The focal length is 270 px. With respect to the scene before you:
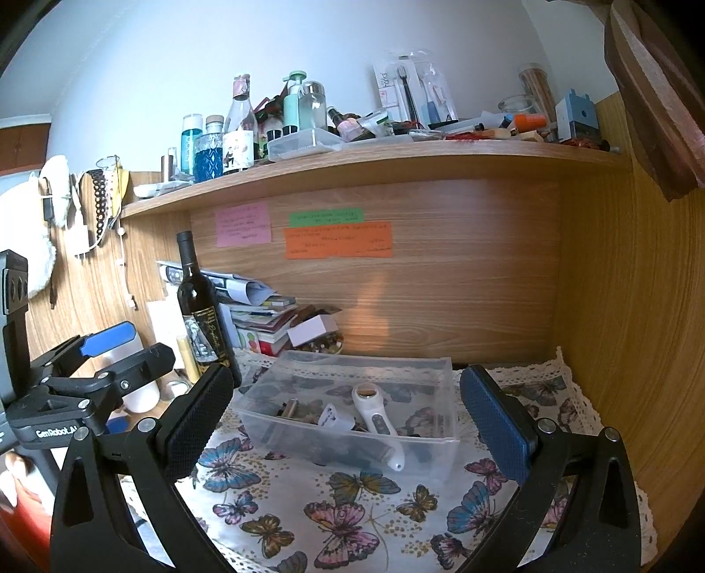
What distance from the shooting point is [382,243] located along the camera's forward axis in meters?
0.46

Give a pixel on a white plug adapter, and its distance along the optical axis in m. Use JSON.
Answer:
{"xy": [335, 417], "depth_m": 0.307}

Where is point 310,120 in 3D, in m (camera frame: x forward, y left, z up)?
(0.336, 0.052, 0.250)

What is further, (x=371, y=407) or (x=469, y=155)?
(x=371, y=407)

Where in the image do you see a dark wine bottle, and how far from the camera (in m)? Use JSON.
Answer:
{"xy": [202, 318], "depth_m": 0.388}

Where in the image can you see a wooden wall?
(617, 331)

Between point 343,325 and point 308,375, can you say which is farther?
point 343,325

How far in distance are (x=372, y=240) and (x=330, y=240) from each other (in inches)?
3.04

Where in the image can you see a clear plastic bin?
[434, 375]

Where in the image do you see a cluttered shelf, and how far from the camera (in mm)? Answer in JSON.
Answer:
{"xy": [374, 154], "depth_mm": 226}

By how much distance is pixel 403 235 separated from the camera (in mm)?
447

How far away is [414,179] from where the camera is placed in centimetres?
38.8

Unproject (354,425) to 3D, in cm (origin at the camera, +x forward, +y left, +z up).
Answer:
(31.4, -1.1, -16.7)

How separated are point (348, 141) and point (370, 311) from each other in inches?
12.67

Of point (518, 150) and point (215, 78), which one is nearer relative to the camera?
point (518, 150)

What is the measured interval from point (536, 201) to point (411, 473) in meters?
0.45

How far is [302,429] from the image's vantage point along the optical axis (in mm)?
257

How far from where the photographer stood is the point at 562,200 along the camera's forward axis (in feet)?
1.09

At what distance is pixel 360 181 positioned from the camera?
0.39 meters

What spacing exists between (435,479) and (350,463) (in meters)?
0.10

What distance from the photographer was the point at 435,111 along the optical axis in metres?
0.34

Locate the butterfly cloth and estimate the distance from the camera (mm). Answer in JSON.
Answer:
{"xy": [352, 520], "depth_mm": 199}

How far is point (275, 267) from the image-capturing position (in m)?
0.53
